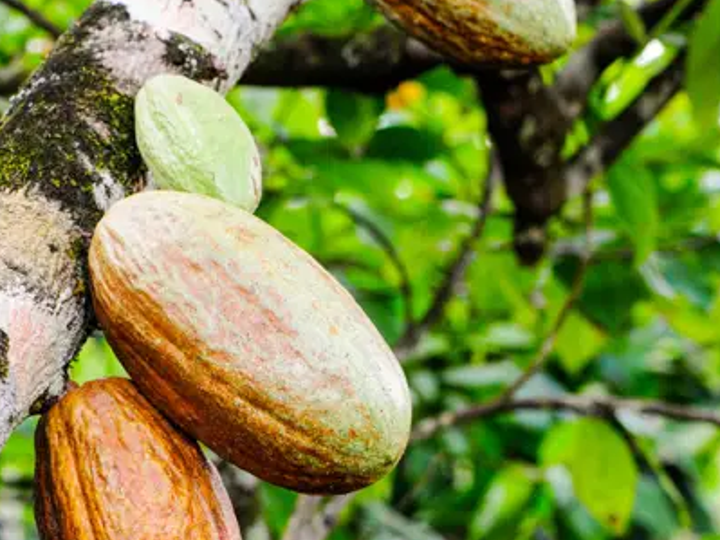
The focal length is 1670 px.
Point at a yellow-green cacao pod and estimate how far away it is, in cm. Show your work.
Pixel: (249, 342)
Edges: (105, 215), (390, 468)
Size in the image = sqrt((390 - 105)^2 + (468 - 215)^2) = 381 px
Physical size ≈ 17.4 cm
Depth = focal length * physical size / size in the image = 1670 * 17.4 / 381 = 76.3 cm
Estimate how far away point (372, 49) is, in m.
1.405
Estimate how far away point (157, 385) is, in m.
0.776
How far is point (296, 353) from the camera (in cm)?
76.0
